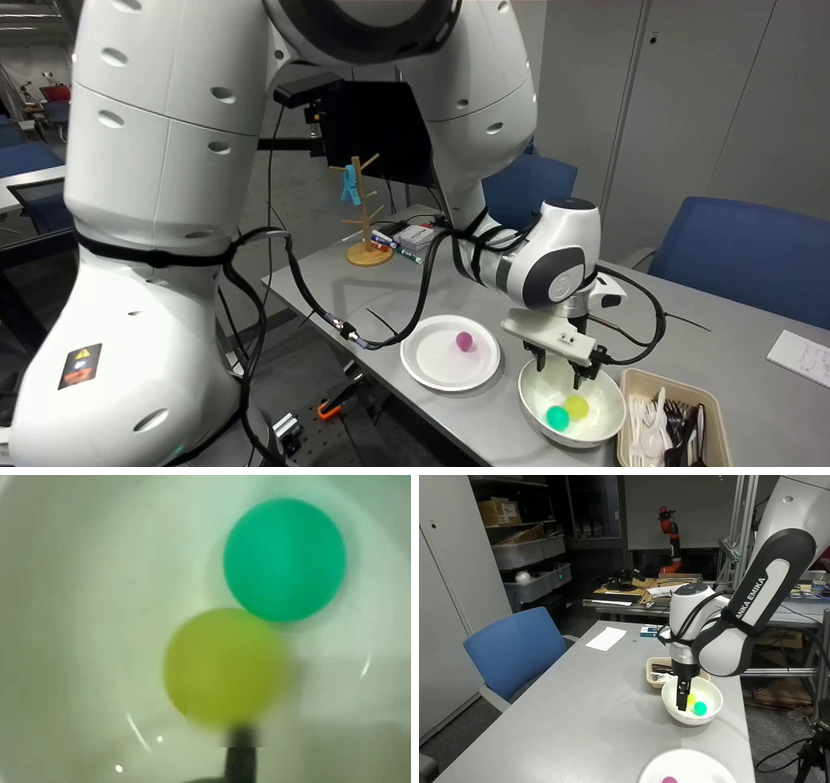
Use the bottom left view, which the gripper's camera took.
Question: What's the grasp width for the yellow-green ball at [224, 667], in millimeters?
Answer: ~46 mm.

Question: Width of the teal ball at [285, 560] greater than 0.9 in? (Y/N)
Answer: Y.

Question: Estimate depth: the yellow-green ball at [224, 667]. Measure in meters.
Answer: ~0.224 m.

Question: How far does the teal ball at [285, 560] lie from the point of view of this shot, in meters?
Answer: ~0.208 m.

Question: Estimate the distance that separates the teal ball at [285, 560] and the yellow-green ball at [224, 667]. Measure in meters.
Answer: ~0.046 m.

